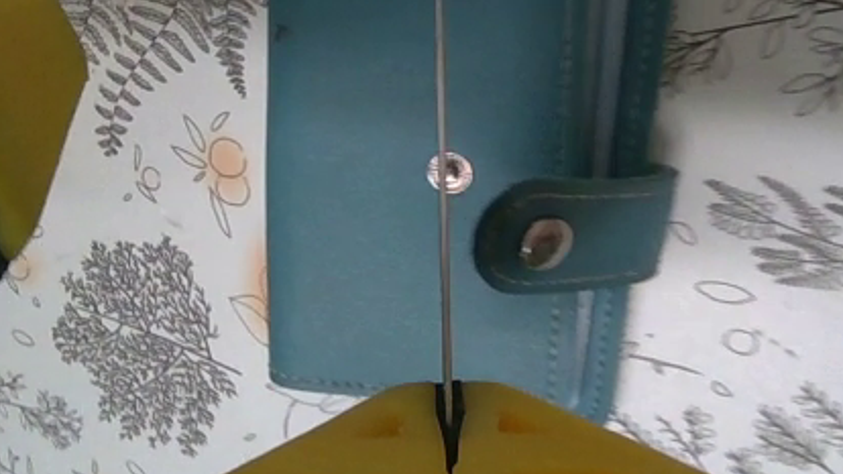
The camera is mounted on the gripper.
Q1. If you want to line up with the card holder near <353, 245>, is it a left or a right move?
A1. left

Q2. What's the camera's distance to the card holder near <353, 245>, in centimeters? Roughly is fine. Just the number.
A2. 17

